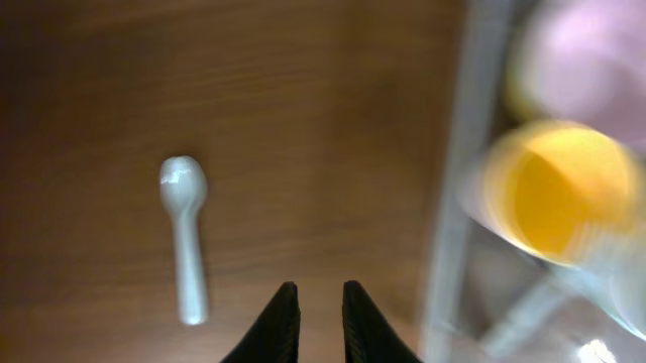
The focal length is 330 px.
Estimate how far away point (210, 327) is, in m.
0.317
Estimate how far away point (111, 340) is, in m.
0.330
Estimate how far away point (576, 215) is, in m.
0.192
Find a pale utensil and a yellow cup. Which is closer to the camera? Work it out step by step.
Pale utensil: pixel (183, 180), depth: about 32.2 cm
Yellow cup: pixel (561, 176), depth: about 19.6 cm
Comparison: 19.6 < 32.2
Closer to the camera: yellow cup
